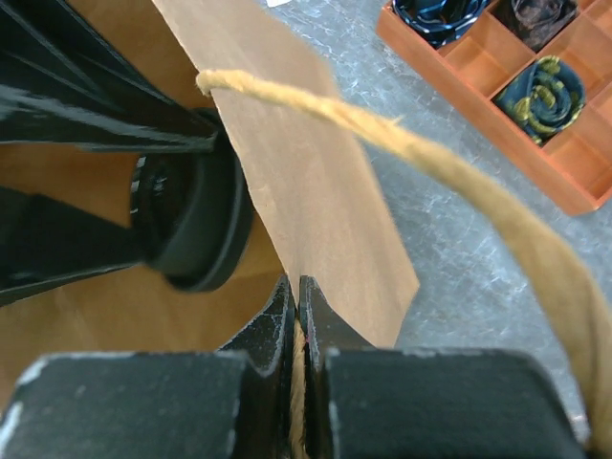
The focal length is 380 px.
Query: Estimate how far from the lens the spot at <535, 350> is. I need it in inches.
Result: About 17.3 inches
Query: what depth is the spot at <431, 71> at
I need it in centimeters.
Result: About 46.9 centimeters
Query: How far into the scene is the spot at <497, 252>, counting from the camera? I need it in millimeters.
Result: About 457 millimeters
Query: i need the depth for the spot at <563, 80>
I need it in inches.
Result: About 16.9 inches
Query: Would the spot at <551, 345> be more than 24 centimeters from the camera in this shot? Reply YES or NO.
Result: YES
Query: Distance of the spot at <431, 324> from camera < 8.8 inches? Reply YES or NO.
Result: NO
